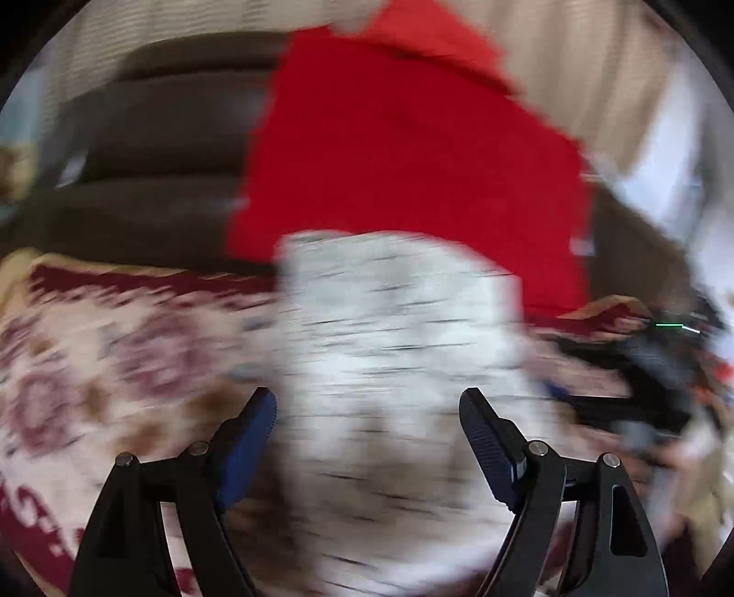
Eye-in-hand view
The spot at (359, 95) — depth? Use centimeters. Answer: about 39.0 cm
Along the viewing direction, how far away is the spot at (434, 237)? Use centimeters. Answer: about 47.8 cm
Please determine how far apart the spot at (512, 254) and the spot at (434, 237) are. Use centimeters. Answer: about 19.6 cm
